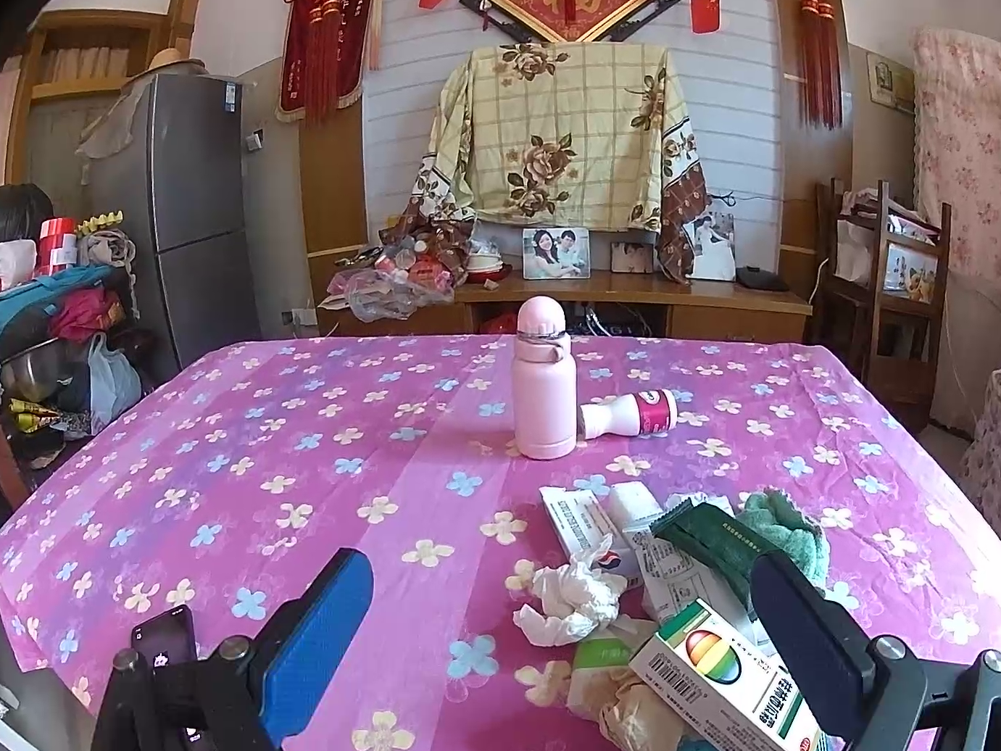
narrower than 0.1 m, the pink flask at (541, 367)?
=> yes
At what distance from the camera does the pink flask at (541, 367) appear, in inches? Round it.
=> approximately 17 in
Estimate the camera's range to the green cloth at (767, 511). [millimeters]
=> approximately 342 mm
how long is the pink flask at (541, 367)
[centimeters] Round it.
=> approximately 17 cm
